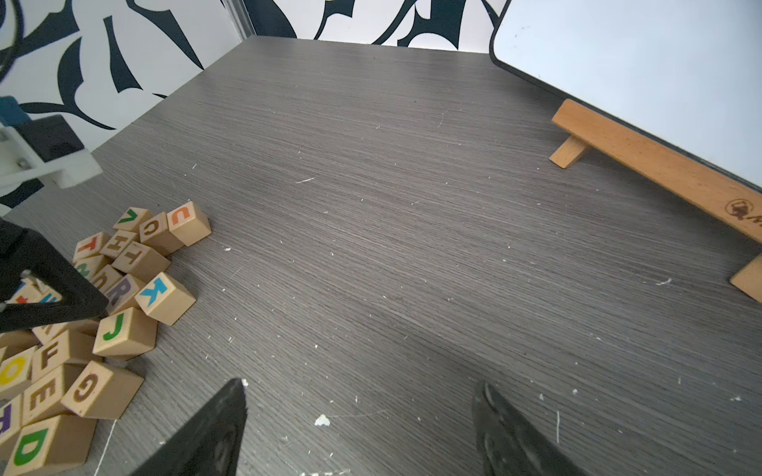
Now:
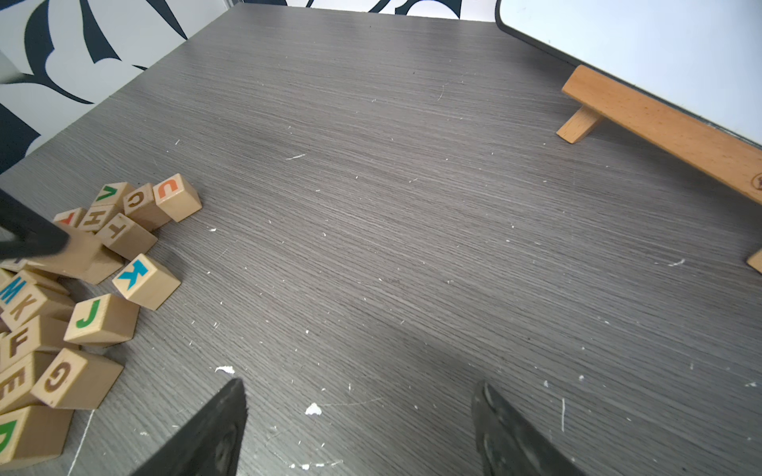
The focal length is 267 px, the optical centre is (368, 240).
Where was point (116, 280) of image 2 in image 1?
[138, 296]
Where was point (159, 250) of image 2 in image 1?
[178, 269]
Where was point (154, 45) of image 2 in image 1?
[172, 75]
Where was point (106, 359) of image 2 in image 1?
[128, 372]
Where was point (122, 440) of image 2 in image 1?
[142, 450]
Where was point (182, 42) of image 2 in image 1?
[199, 72]
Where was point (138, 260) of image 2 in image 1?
[159, 277]
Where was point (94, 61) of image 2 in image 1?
[118, 90]
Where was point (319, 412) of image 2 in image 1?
[328, 423]
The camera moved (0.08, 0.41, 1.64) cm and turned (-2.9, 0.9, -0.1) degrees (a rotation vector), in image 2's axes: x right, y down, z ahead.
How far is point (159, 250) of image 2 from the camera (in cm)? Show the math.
Same point in image 1: (178, 269)
Lens distortion: small
Without the rotation = (178, 269) rotated by (2.9, -0.9, 0.1) degrees = (172, 255)
Shift in x = 172 - 159 = 13 px
Pixels from centre = 172 - 368 = -196 px
Depth = (focal length * move right - pixels from centre * move ahead) / shift = (267 * 0.08 - (-196) * 1.64) / 13 = (21.36 - (-321.44)) / 13 = 342.8 / 13 = 26.4 cm
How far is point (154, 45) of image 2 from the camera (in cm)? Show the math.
Same point in image 1: (172, 75)
Lens distortion: small, but non-square pixels can throw off triangulation
Estimated depth: about 55.8 cm
